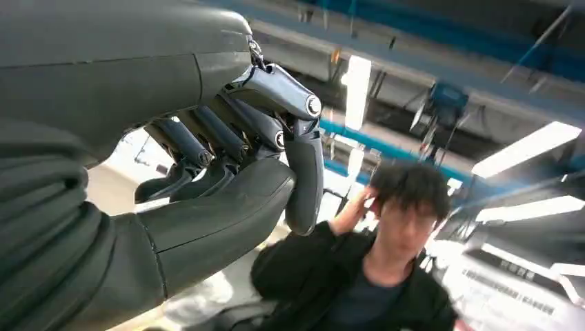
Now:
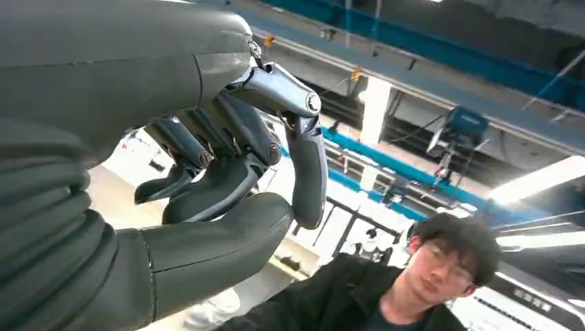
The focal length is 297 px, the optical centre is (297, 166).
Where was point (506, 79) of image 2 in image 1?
[483, 51]
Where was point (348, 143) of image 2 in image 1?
[334, 127]
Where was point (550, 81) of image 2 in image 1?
[528, 49]
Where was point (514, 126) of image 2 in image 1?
[494, 98]
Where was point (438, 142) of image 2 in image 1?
[420, 119]
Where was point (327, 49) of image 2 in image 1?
[305, 32]
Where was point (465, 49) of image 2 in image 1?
[443, 24]
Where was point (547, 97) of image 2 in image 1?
[527, 64]
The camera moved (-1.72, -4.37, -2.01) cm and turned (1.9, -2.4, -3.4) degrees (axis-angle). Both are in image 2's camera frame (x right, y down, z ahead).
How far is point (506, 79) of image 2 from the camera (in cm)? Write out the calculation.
In image 1: (483, 51)
Lens distortion: small
Corrected for the turn = (483, 51) rotated by (-1.9, 2.4, 3.4) degrees = (505, 71)
Disparity in y = 71 - 79 = -8 px, too small to triangulate
Depth by eye: about 186.4 cm
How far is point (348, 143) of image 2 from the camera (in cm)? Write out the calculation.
In image 1: (334, 127)
Lens distortion: small
Corrected for the turn = (334, 127) rotated by (-1.9, 2.4, 3.4) degrees = (349, 139)
Disparity in y = 139 - 143 = -4 px, too small to triangulate
Depth by eye: about 429.3 cm
